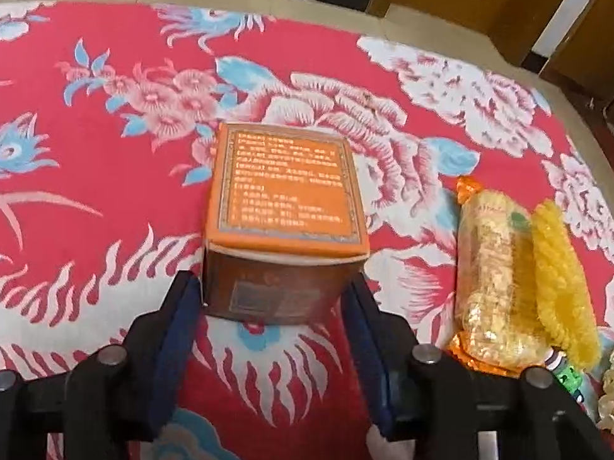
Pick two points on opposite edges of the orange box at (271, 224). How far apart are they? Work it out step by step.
True size ≈ 4.3 cm
Edge pixels: (207, 218), (366, 235)
Apparent size = sqrt((366 - 207)^2 + (235 - 218)^2) = 160 px
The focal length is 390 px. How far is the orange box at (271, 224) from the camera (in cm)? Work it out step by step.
Distance from the camera = focal length * true size / apparent size = 390 * 4.3 / 160 = 10.5 cm
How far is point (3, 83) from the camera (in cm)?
16.8
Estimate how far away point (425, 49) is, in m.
1.523
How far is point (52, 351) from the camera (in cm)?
10.5
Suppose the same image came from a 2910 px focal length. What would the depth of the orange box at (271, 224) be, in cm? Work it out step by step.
Distance from the camera = focal length * true size / apparent size = 2910 * 4.3 / 160 = 78.2 cm
